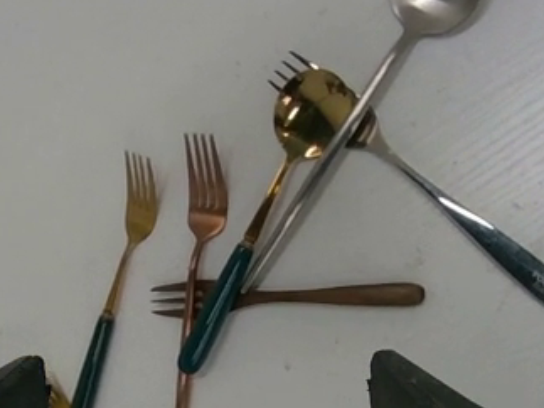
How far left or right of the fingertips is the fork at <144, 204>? 1.9 in left
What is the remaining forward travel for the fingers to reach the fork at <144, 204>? Approx. 8.9 in
